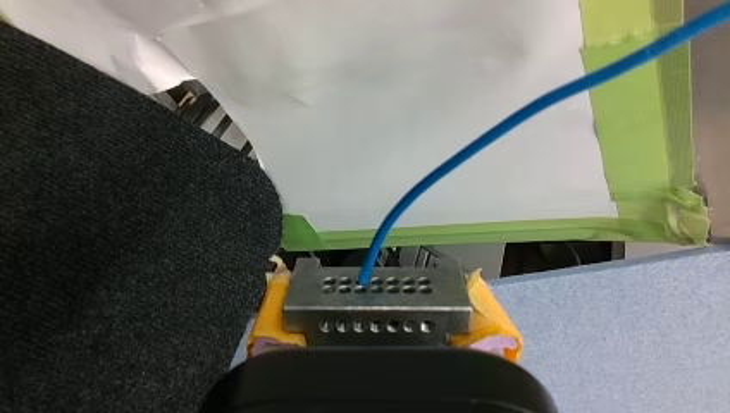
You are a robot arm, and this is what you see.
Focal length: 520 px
Question: I want to know how far the point at (262, 186) is from the point at (119, 140). Answer in millimeters. Roughly is fine.
Answer: 109 mm

Question: Which is at a greater distance from the camera, the point at (216, 152) or the point at (16, 107)?
Answer: The point at (216, 152)

Question: Is the point at (74, 123) more than 200 mm from where the picture was taken?
Answer: Yep

Question: Work out which of the point at (694, 298) and the point at (262, 186) is closer to the camera.
Answer: The point at (694, 298)

